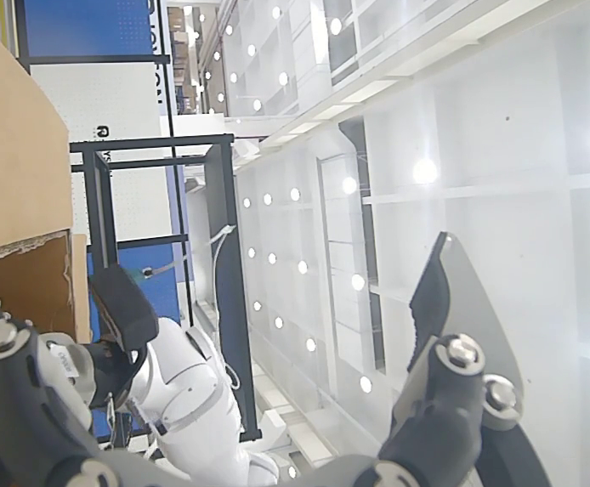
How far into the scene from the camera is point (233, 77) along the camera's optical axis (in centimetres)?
566.0

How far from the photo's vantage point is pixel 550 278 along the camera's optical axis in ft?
9.396

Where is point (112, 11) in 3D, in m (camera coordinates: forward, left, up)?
(2.854, 1.391, 1.791)

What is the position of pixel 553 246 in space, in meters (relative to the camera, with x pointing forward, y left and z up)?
(2.840, -1.678, -0.013)

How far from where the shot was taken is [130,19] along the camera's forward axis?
2.911 metres

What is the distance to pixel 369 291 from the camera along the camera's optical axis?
5065mm

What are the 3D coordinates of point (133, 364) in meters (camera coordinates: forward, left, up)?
(0.363, 0.148, -0.112)

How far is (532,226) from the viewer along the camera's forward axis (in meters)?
2.982

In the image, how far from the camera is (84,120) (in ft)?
9.335

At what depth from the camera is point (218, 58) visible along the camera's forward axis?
213.32 inches

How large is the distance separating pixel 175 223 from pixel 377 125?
263.3 centimetres

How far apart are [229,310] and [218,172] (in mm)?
388

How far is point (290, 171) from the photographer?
618.8cm

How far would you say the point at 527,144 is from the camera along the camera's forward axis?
2976 mm

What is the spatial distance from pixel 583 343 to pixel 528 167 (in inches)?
46.72
